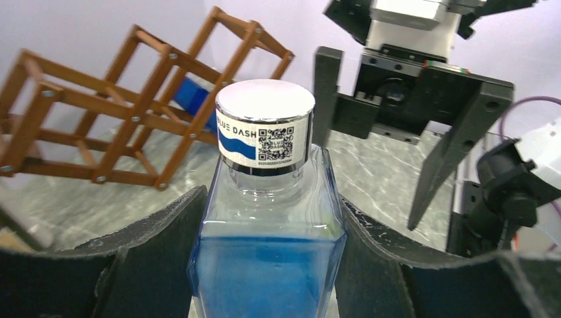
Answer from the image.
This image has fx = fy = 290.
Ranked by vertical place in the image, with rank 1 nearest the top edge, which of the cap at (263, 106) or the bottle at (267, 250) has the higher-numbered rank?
The bottle.
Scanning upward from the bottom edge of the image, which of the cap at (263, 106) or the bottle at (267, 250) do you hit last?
The cap.
